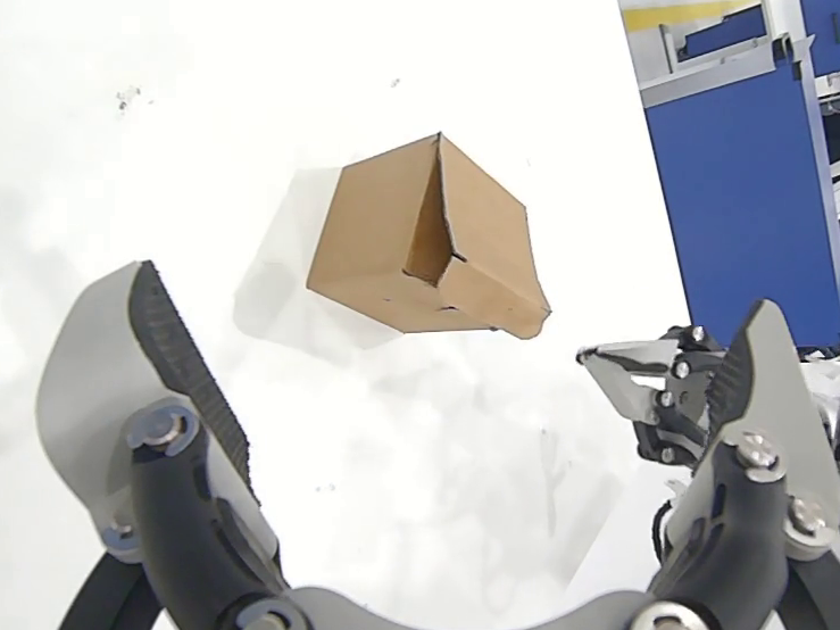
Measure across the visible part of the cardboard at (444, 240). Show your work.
True size ≈ 12.2 cm
Opposite edges: (330, 204), (534, 269)
Size in pixels = √((534 − 330)² + (269 − 204)²) = 214 px
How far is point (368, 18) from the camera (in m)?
0.36
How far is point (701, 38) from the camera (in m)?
2.83
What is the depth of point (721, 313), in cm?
128.1
